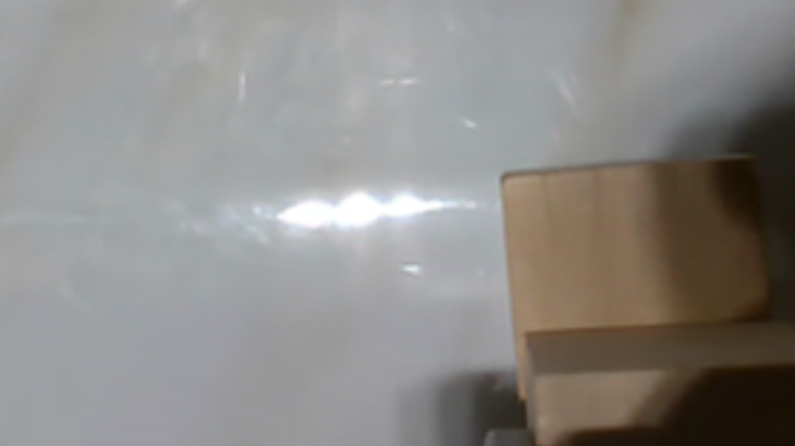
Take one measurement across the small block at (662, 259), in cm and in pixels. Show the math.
Real size ≈ 4.6 cm
Edge pixels: (511, 275), (763, 250)
Size in the image = √((763 - 511)² + (275 - 250)²) = 253 px
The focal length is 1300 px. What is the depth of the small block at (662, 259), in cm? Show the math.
Depth = focal length × real size / size in the image = 1300 × 4.6 / 253 = 23.6 cm
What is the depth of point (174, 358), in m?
0.29
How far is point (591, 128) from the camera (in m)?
0.29
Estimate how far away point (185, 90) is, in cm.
29.2
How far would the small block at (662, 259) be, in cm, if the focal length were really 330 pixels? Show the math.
Depth = focal length × real size / size in the image = 330 × 4.6 / 253 = 6.0 cm
